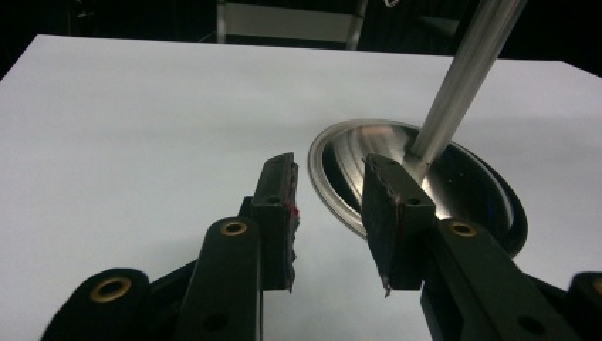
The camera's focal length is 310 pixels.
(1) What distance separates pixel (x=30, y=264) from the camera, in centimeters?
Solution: approximately 12.7 cm
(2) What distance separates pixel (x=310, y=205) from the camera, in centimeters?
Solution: approximately 18.0 cm
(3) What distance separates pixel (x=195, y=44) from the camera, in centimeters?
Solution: approximately 34.6 cm
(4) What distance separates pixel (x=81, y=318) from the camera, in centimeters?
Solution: approximately 5.0 cm
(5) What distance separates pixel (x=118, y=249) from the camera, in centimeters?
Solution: approximately 13.9 cm
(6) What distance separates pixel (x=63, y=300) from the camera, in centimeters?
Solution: approximately 11.9 cm
